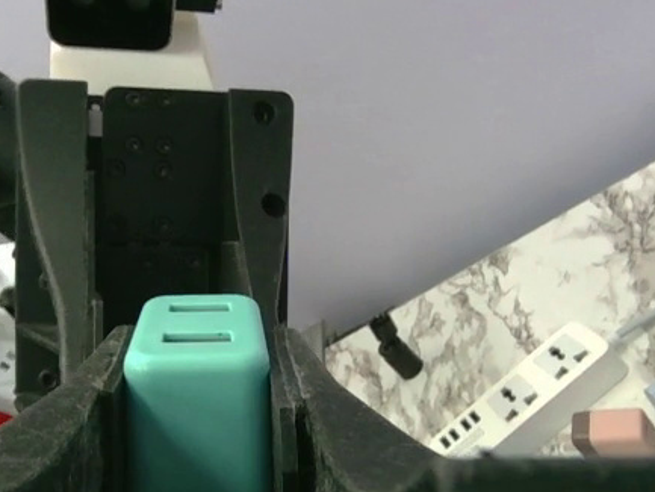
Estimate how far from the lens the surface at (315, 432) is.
roughly 8.5 centimeters

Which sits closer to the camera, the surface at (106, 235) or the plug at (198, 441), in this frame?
the plug at (198, 441)

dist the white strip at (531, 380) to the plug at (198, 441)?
roughly 47.2 centimeters

